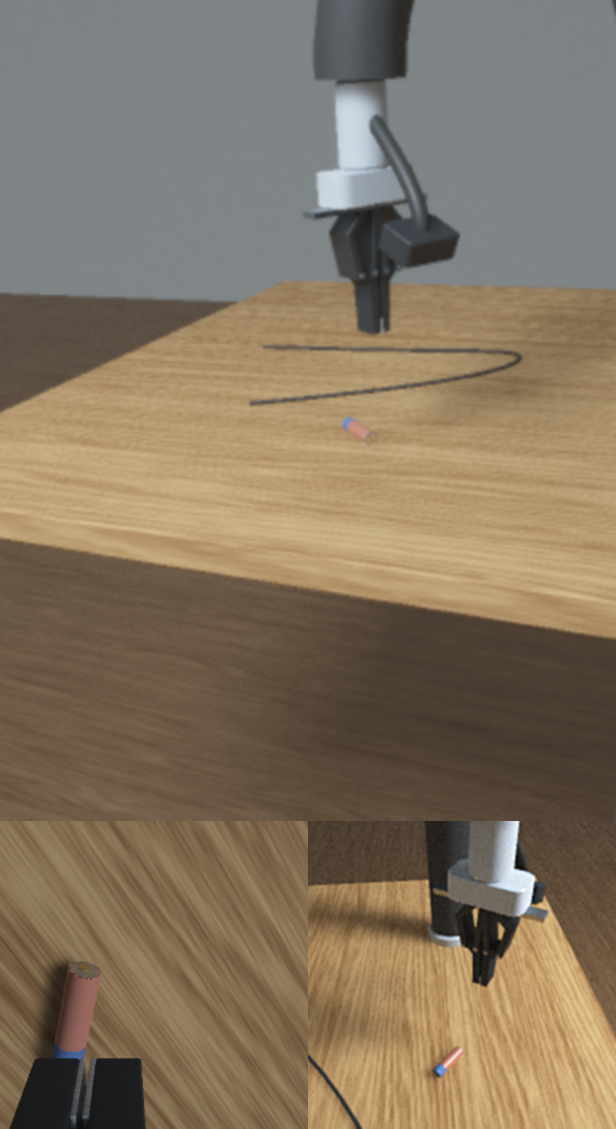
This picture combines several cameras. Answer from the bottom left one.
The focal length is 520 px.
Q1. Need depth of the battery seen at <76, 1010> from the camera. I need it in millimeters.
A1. The camera is 222 mm from the battery seen at <76, 1010>.

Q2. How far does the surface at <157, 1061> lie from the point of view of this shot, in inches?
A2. The depth is 10.0 in.

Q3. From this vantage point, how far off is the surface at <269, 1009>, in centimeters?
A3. It's about 23.9 cm away.

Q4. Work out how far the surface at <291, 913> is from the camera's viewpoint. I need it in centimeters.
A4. Maybe 21.6 cm.

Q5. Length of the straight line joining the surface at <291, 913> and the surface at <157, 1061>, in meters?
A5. 0.094 m

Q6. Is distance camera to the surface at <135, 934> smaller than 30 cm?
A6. Yes

